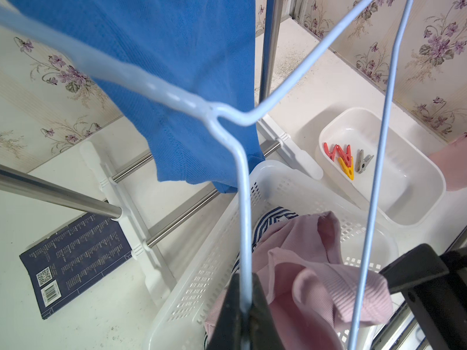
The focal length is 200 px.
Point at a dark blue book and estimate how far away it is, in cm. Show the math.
Position in the image: (86, 249)
Edges: (55, 232), (90, 286)
Span in the image = √((90 − 55)² + (286 − 232)²) = 64 px
Actual span ≈ 13.1 cm
Depth = focal length × actual span / span in the image = 200 × 13.1 / 64 = 40.9 cm
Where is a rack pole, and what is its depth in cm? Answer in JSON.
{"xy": [57, 194], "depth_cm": 24.9}
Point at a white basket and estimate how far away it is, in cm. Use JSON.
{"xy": [282, 187], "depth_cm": 38.5}
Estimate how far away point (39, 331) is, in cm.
36.1
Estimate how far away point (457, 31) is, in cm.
42.3
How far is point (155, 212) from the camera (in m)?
0.43
